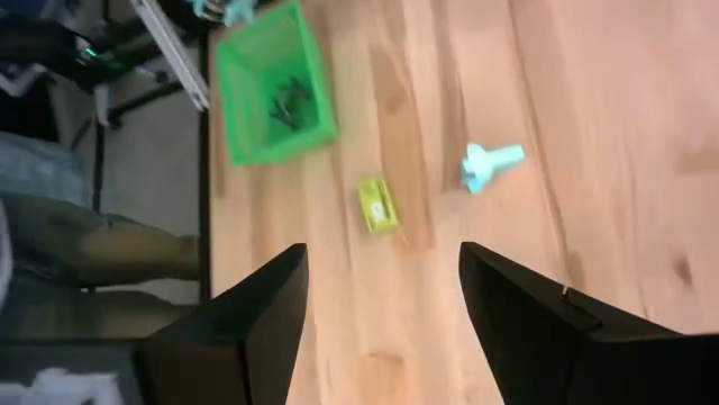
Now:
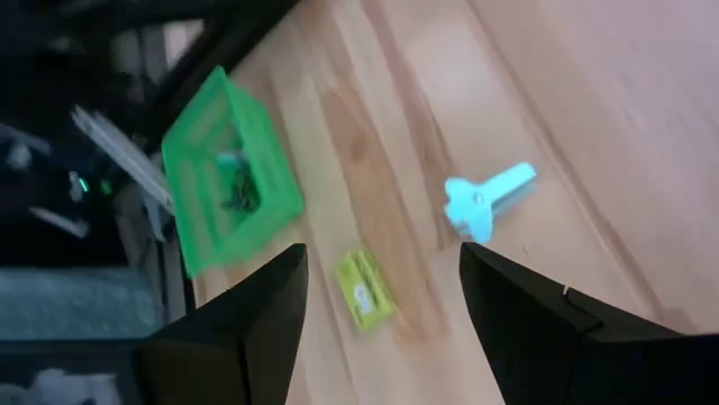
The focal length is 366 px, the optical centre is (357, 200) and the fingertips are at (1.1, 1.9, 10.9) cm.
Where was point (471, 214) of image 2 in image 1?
[482, 171]
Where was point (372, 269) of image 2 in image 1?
[388, 193]
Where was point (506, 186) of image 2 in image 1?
[504, 157]
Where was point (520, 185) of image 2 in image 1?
[513, 160]
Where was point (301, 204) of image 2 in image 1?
[336, 133]
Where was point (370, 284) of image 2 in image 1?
[385, 203]
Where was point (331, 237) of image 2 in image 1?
[358, 163]
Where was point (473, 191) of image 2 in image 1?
[486, 156]
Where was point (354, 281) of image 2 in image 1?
[373, 199]
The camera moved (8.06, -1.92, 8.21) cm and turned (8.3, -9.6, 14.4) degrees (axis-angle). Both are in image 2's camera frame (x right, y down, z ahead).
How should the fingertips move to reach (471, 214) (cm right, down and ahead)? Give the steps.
In image 1: (482, 171)
Lens distortion: small
Without the rotation = (482, 171) rotated by (-8.3, 9.6, -14.4) degrees = (548, 183)
Shift in x = 548 - 471 = 77 px
Pixels from centre = 548 - 357 = 191 px
Depth = (focal length · move right - pixels from centre · move ahead) / shift = (366 · 8.06 - 191 · 8.21) / 77 = (2949.96 - 1568.11) / 77 = 1381.85 / 77 = 17.9 cm
Right of the camera = (x - centre x) · depth / focal length = (471 - 357) · 17.9 / 366 = 5.6 cm
Down from the camera = (y - centre y) · depth / focal length = (214 - 200) · 17.9 / 366 = 0.7 cm
Offset = (right, down, depth) - fingertips = (5.6, 0.7, 17.9) - (1.1, 1.9, 10.9) = (4.5, -1.2, 7.0) cm
Would closing now pinch that exact spot? no
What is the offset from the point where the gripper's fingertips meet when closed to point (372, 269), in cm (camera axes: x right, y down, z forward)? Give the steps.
In image 1: (388, 193)
Lens distortion: small
Without the rotation = (388, 193) rotated by (-8.3, 9.6, -14.4) degrees = (455, 231)
Shift in x = 455 - 372 = 83 px
Pixels from centre = 455 - 357 = 98 px
Depth = (focal length · move right - pixels from centre · move ahead) / shift = (366 · 8.06 - 98 · 8.21) / 83 = (2949.96 - 804.58) / 83 = 2145.38 / 83 = 25.8 cm
Right of the camera = (x - centre x) · depth / focal length = (372 - 357) · 25.8 / 366 = 1.1 cm
Down from the camera = (y - centre y) · depth / focal length = (269 - 200) · 25.8 / 366 = 4.9 cm
Offset = (right, down, depth) - fingertips = (1.1, 4.9, 25.8) - (1.1, 1.9, 10.9) = (0.0, 3.0, 14.9) cm
Would closing now pinch that exact spot? no
